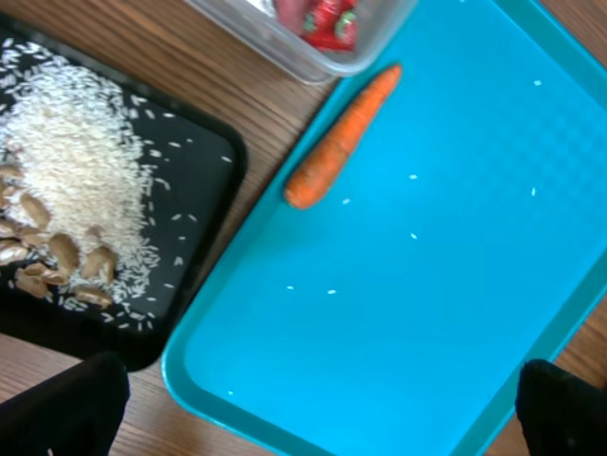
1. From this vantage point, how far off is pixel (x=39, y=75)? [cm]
Roughly 28.1 cm
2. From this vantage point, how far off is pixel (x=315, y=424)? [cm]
Roughly 36.2 cm
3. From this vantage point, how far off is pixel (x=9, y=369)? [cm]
Roughly 32.0 cm
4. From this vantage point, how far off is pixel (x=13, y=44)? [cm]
Roughly 27.6 cm
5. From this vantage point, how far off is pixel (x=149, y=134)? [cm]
Roughly 29.7 cm
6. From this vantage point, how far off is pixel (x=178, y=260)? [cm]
Roughly 31.8 cm
